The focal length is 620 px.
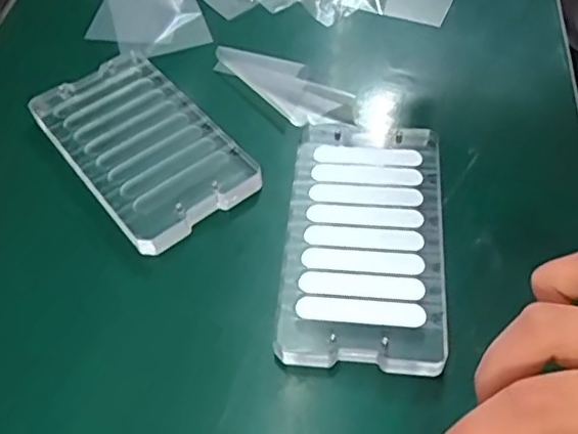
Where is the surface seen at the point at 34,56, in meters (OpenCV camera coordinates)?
(-0.153, -0.096, 0.371)

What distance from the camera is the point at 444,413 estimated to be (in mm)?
236

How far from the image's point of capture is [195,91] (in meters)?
0.351

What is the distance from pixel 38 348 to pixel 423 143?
203mm

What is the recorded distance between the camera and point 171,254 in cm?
28.7

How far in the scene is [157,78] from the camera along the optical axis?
0.341 m

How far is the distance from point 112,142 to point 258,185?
0.259 feet

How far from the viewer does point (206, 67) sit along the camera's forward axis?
36.0 centimetres

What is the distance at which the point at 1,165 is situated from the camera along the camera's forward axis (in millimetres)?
321

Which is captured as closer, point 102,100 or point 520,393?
point 520,393

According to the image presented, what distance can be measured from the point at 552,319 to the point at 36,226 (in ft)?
0.767

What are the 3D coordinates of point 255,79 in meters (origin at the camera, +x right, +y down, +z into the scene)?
(-0.019, -0.077, 0.348)

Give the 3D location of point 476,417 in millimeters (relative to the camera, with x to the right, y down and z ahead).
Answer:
(55, 58, 180)

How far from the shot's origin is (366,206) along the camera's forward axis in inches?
11.08

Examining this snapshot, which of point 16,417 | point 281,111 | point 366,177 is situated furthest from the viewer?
point 281,111

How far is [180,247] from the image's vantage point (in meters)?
0.288

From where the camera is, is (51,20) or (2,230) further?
(51,20)

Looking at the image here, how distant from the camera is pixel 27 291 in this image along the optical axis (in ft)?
0.932

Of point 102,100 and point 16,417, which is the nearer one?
point 16,417

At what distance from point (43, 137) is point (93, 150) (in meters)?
0.035

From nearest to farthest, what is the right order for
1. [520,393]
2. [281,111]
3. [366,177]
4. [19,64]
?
1. [520,393]
2. [366,177]
3. [281,111]
4. [19,64]

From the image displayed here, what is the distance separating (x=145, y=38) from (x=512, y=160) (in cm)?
22.6

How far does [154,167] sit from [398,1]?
19.4 cm
